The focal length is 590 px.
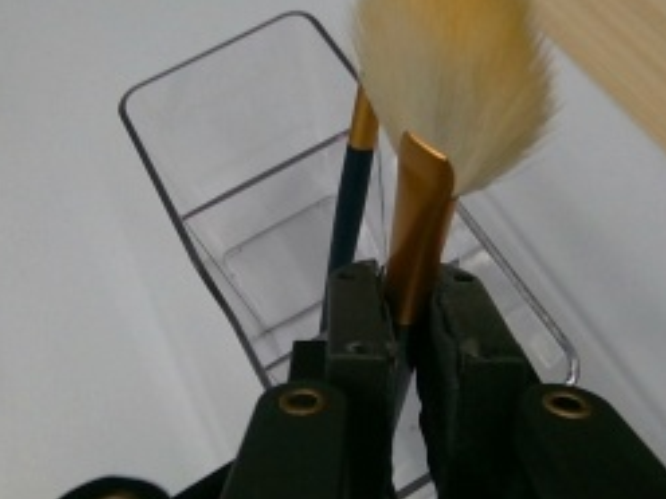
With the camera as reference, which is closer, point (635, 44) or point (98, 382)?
point (98, 382)

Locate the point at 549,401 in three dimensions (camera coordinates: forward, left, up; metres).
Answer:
(0.069, -0.026, -0.018)

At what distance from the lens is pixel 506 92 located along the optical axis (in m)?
0.075

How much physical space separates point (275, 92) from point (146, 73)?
15.9 centimetres

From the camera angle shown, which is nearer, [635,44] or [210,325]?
[210,325]

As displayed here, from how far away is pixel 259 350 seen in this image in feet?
0.767

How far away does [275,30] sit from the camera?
6.72 inches

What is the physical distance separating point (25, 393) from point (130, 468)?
5.8 centimetres

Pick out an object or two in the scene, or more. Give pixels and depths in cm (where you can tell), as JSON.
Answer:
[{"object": "clear plastic organizer", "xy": [216, 146]}, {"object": "makeup brush", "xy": [420, 213], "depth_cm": 8.2}]

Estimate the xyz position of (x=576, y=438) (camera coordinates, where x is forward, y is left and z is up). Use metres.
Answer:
(0.062, -0.026, -0.021)

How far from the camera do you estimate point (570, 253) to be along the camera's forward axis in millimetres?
242

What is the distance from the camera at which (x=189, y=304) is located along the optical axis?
0.249 m

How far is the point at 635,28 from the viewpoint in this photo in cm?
32.1

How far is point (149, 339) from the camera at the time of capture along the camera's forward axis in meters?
0.244

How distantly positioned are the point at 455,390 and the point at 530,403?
10 mm

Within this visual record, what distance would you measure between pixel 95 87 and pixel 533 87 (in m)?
0.287

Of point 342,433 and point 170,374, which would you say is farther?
point 170,374

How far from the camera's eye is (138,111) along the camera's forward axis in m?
0.165
